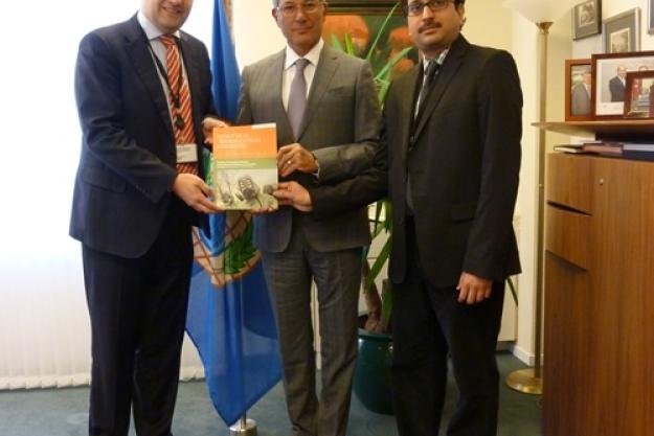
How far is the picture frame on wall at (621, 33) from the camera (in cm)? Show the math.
Edges: (621, 12), (621, 52)
True size ≈ 15.6 cm
Size in the image = 52 - 12 = 40 px
Focal length ≈ 620 px
Distance from the camera = focal length * true size / size in the image = 620 * 15.6 / 40 = 241.8 cm
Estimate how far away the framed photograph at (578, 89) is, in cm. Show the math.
Edges: (578, 58), (578, 120)
True size ≈ 21.4 cm
Size in the image = 120 - 58 = 62 px
Distance from the camera = focal length * true size / size in the image = 620 * 21.4 / 62 = 214.0 cm
